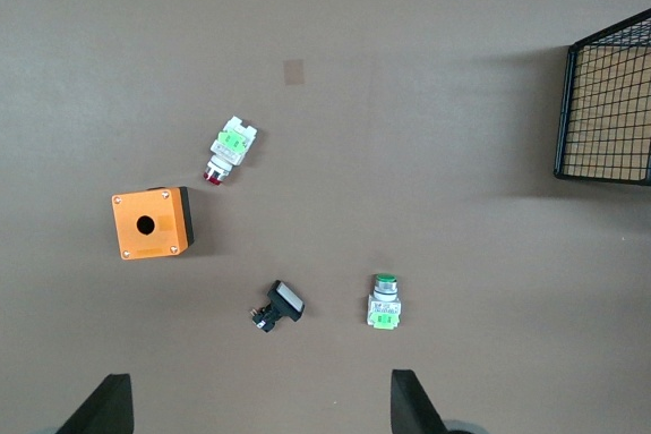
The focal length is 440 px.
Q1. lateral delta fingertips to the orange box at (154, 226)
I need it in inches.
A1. Left: 6.1 in

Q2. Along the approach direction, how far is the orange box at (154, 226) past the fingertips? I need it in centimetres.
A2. Approximately 36.1 cm

